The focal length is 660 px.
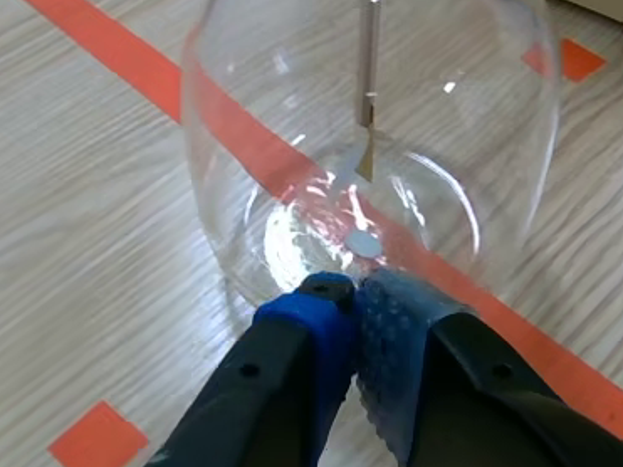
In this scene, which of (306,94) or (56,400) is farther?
(56,400)

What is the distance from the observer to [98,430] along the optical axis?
0.587 ft

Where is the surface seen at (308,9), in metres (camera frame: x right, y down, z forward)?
(-0.001, -0.043, 0.130)

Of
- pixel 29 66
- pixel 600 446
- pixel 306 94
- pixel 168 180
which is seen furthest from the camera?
pixel 29 66

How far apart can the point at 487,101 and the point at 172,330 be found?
4.39 inches

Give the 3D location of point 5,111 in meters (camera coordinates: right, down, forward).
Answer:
(-0.121, -0.048, 0.262)

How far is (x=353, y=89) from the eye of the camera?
13.7 cm

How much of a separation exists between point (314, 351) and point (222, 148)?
0.067 meters

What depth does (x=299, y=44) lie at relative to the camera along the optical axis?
13.4 centimetres

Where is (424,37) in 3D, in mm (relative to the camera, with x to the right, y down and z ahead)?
(22, -38, 132)

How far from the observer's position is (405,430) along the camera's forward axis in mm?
108

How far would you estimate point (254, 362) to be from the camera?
0.093 metres

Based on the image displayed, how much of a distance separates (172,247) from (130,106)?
7.3 cm

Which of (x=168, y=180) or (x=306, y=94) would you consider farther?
(x=168, y=180)

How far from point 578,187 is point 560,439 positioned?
162mm

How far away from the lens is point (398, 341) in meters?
0.108

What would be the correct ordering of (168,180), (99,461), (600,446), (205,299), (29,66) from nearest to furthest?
1. (600,446)
2. (99,461)
3. (205,299)
4. (168,180)
5. (29,66)

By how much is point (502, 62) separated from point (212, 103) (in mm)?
64

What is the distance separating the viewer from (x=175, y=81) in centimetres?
26.5

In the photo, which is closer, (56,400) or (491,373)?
(491,373)

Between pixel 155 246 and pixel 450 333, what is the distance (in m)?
0.140

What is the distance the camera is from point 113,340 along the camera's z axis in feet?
0.644

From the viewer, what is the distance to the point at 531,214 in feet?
0.690
